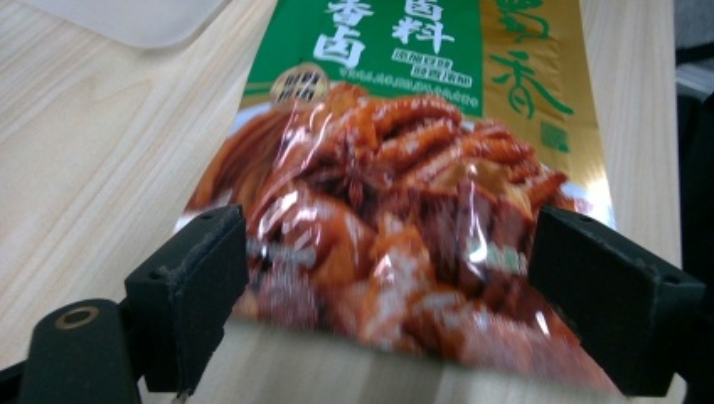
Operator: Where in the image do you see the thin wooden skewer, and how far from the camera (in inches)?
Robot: No thin wooden skewer in this image
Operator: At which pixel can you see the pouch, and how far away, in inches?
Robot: (x=404, y=211), 5 inches
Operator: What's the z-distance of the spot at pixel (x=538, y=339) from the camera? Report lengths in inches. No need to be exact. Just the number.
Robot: 5
